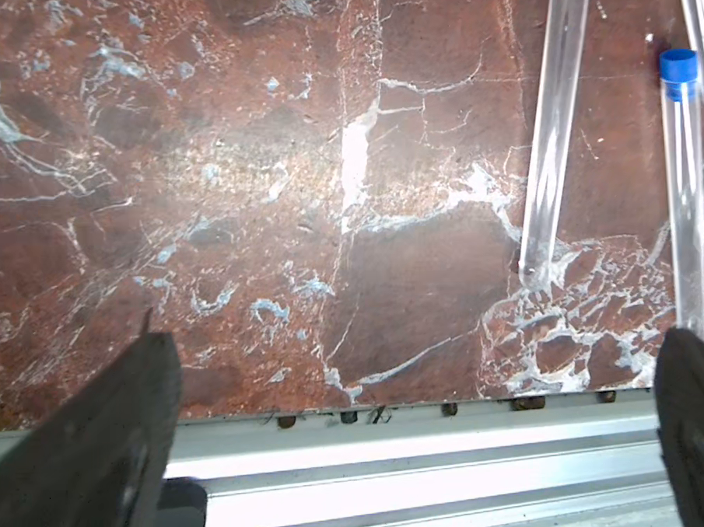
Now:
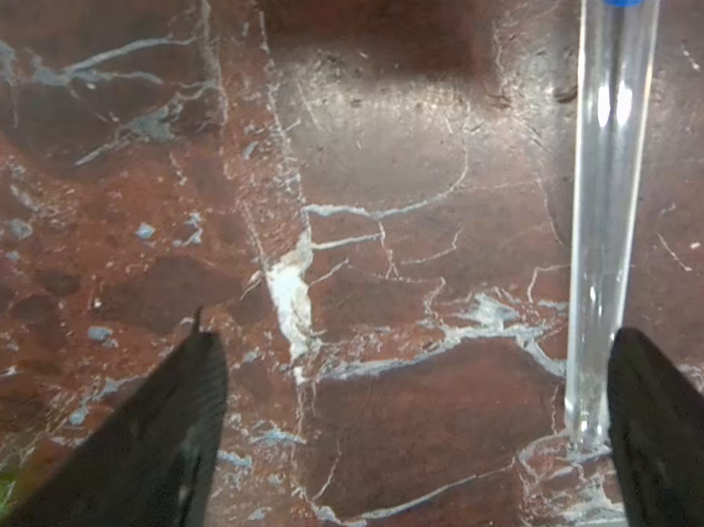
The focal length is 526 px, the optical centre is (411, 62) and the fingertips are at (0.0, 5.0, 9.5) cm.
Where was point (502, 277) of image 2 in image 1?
[489, 151]
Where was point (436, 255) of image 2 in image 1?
[453, 128]
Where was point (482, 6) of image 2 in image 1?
out of view
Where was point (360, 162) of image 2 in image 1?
[420, 51]
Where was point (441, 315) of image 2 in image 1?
[448, 179]
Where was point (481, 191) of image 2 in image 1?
[486, 82]
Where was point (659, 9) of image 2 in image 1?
out of view
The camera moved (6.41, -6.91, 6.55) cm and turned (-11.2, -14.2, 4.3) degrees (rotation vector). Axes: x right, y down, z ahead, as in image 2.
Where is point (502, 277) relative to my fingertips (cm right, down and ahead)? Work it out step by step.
In image 1: (489, 151)
Lens distortion: small
With the camera's turn undone = (489, 151) rotated by (11.2, 14.2, -4.3) degrees = (632, 38)
Disparity in y = 38 - 277 = -239 px
Pixels from centre = 38 - 62 = -24 px
Depth = (focal length × move down - pixels from centre × move ahead) / disparity = (526 × (-6.91) - (-24) × 6.55) / (-239) = (-3634.66 - (-157.2)) / (-239) = -3477.46 / (-239) = 14.6 cm
Right of the camera ≈ 2.5 cm
Down from the camera ≈ 5.6 cm
Offset = (right, down, depth) - fingertips = (2.5, 5.6, 14.6) - (0.0, 5.0, 9.5) = (2.5, 0.6, 5.1) cm
Between the fingers? no
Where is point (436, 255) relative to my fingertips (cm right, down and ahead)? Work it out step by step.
In image 1: (453, 128)
Lens distortion: small
With the camera's turn undone = (453, 128) rotated by (11.2, 14.2, -4.3) degrees = (591, 16)
Disparity in y = 16 - 255 = -239 px
Pixels from centre = 16 - 62 = -46 px
Depth = (focal length × move down - pixels from centre × move ahead) / disparity = (526 × (-6.91) - (-46) × 6.55) / (-239) = (-3634.66 - (-301.3)) / (-239) = -3333.36 / (-239) = 13.9 cm
Right of the camera ≈ 0.7 cm
Down from the camera ≈ 4.8 cm
Offset = (right, down, depth) - fingertips = (0.7, 4.8, 13.9) - (0.0, 5.0, 9.5) = (0.7, -0.2, 4.4) cm
Between the fingers? no
